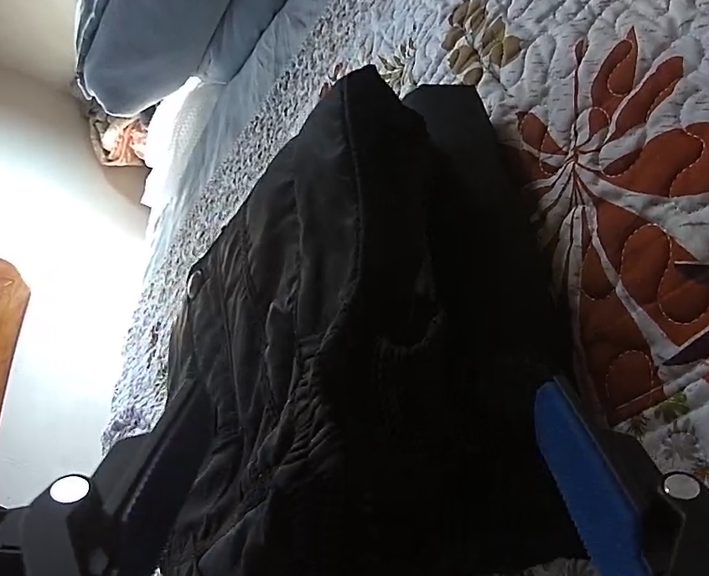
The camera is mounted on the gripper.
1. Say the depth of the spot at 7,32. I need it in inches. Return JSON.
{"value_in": 71.7}
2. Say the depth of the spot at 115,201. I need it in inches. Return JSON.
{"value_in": 80.9}
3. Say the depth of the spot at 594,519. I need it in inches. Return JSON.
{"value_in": 3.1}
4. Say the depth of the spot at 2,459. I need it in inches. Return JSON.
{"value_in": 51.0}
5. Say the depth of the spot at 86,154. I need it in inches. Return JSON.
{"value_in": 81.4}
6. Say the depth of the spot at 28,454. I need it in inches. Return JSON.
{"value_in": 53.9}
